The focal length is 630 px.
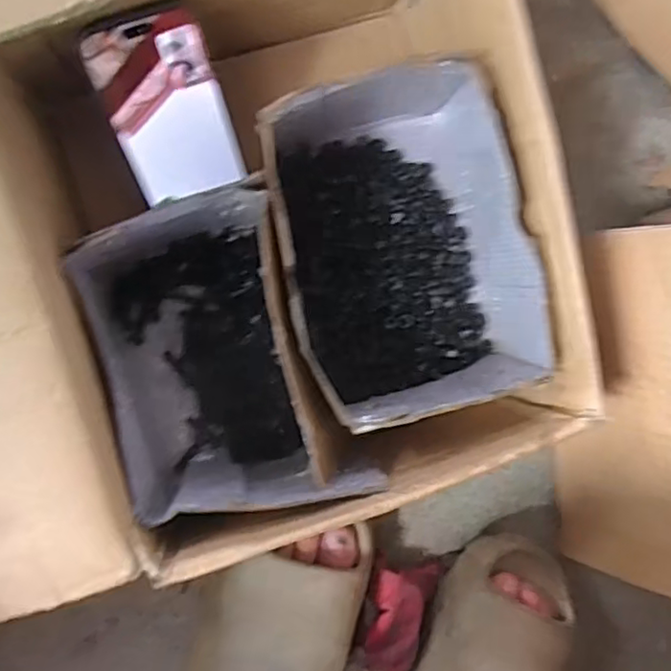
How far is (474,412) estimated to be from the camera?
0.46 m

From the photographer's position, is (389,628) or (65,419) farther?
(389,628)

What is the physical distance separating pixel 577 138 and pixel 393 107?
0.518 ft

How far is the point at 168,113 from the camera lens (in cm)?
39.6

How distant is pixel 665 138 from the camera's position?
0.53m

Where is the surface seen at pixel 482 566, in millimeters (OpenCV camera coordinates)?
(112, 176, 482)

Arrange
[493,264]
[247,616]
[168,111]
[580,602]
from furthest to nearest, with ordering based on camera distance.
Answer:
[580,602], [493,264], [247,616], [168,111]

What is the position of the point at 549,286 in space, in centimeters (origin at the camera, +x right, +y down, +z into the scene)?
(13.4, -3.1, 39.4)

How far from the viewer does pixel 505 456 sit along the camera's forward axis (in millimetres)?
377

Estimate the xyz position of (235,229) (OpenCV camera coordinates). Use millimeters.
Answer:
(-74, -78, 466)

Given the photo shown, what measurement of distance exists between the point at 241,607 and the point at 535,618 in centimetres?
22.1

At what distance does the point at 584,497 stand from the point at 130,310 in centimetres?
37.3

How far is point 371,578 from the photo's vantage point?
0.49m

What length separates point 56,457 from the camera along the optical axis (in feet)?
1.11

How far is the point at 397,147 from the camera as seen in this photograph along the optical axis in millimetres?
474

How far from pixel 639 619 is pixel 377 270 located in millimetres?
390

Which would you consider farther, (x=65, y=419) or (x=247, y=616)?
(x=247, y=616)

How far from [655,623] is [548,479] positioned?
173mm

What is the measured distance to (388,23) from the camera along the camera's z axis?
464 millimetres

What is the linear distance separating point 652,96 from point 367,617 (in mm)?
480

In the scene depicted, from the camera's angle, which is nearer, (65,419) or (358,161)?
(65,419)

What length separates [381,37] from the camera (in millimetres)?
463

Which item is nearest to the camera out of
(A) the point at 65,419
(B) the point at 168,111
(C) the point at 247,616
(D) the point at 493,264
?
(A) the point at 65,419
